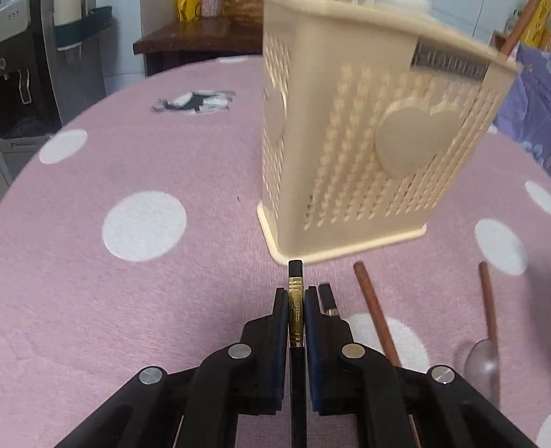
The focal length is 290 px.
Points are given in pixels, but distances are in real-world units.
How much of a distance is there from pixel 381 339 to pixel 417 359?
0.028 meters

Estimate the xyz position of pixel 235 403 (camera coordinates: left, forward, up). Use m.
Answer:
(0.011, 0.064, -0.046)

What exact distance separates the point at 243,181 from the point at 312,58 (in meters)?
0.162

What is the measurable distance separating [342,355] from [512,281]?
0.731ft

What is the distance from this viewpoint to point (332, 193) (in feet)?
0.485

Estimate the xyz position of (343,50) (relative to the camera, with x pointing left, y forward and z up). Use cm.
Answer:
(-2.3, 8.5, 6.1)

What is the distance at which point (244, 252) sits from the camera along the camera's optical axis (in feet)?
0.643

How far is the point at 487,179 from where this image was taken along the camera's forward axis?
284 mm

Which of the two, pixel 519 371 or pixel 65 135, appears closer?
pixel 519 371

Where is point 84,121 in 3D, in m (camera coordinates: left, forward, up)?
(0.259, 0.307, 0.136)

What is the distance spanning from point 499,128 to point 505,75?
71.2 cm

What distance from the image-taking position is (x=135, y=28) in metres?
0.617

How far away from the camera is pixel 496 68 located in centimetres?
9.9

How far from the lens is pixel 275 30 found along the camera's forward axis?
0.335 feet

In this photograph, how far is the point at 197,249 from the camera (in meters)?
0.195

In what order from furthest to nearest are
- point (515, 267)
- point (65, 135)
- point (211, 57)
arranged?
point (211, 57) > point (65, 135) > point (515, 267)

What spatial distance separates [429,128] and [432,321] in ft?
0.411

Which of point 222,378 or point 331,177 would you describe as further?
point 331,177

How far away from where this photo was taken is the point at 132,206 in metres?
0.216

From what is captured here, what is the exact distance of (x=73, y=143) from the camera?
0.273 meters

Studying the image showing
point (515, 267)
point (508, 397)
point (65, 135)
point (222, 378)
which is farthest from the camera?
point (65, 135)

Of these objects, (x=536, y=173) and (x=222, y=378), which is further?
(x=536, y=173)

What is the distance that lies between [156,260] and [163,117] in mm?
202
